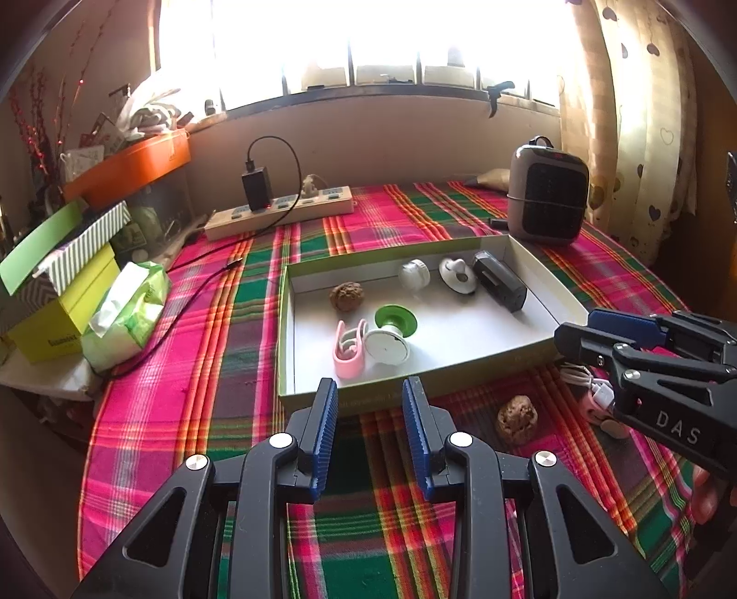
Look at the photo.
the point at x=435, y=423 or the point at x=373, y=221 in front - the point at x=435, y=423
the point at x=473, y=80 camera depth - 43.8 centimetres
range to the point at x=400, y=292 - 26.9 centimetres
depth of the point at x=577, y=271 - 28.5 centimetres
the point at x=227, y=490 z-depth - 6.2 centimetres
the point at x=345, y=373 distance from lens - 19.6 centimetres
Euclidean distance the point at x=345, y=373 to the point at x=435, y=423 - 11.6 centimetres
